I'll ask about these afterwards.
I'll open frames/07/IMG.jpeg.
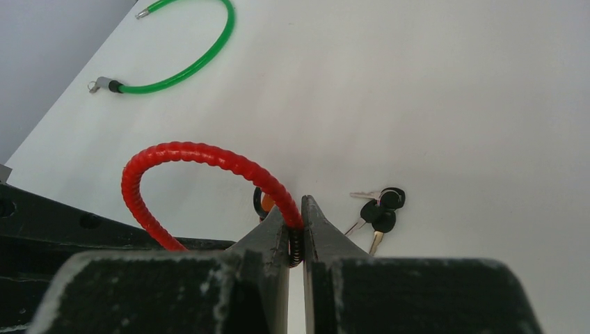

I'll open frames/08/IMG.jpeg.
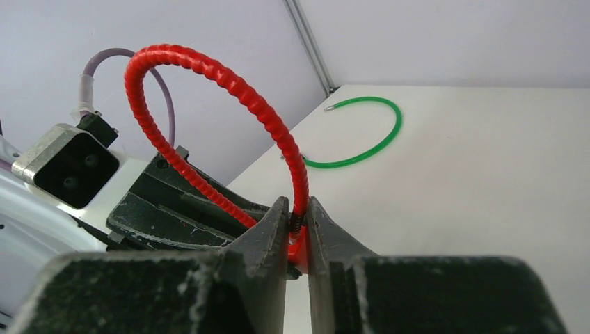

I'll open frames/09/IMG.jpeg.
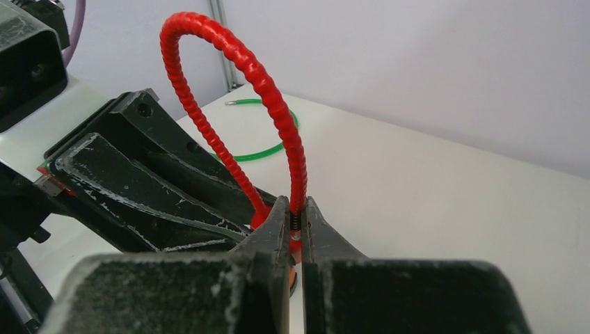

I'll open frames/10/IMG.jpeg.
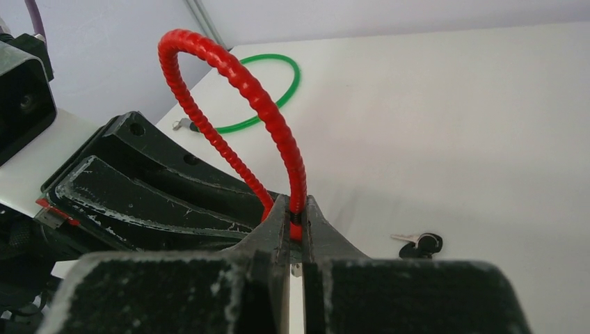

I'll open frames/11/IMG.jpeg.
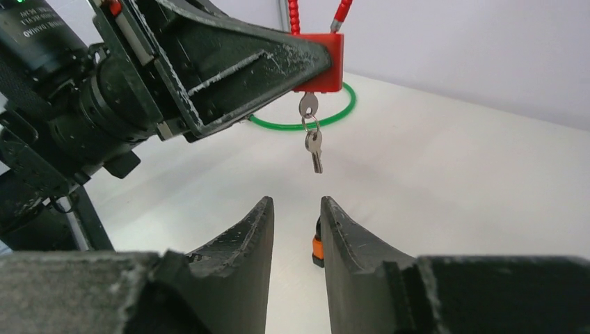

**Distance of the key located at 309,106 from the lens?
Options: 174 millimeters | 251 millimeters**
174 millimeters

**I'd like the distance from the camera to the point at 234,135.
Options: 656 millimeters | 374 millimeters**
656 millimeters

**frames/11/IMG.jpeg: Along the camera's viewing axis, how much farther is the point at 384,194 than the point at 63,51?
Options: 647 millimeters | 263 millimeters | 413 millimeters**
263 millimeters

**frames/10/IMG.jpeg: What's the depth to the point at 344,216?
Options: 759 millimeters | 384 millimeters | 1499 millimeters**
384 millimeters

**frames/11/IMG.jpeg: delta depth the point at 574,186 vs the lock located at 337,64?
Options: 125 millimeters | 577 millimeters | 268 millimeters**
268 millimeters

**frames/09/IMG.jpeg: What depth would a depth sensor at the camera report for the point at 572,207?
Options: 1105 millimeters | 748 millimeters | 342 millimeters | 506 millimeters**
506 millimeters

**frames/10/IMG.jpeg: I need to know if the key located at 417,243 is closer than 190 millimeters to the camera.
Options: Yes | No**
No

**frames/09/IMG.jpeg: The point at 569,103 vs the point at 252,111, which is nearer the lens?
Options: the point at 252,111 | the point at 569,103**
the point at 569,103

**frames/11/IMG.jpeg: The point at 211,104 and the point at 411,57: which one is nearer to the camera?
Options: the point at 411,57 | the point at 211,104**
the point at 211,104

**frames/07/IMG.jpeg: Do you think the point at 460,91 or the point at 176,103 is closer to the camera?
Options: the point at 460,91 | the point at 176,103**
the point at 460,91

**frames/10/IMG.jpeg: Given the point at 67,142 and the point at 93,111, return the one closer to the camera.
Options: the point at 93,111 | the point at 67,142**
the point at 67,142

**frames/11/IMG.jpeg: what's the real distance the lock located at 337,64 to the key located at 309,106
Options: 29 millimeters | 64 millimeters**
29 millimeters

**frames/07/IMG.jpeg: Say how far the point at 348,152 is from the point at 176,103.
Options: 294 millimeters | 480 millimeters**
294 millimeters

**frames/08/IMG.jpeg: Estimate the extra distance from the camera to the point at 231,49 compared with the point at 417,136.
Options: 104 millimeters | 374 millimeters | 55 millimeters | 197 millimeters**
197 millimeters

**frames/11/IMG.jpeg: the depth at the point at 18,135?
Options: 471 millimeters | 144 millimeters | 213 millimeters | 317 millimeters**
213 millimeters

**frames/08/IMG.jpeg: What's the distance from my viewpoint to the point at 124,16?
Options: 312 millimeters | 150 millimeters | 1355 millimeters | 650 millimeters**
650 millimeters

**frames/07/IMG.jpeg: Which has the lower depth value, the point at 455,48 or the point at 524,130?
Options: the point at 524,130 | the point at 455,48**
the point at 524,130

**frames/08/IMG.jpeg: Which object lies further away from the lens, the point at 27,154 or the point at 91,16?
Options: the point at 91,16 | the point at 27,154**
the point at 91,16

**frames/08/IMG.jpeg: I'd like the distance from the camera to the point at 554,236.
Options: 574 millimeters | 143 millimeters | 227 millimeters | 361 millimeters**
361 millimeters

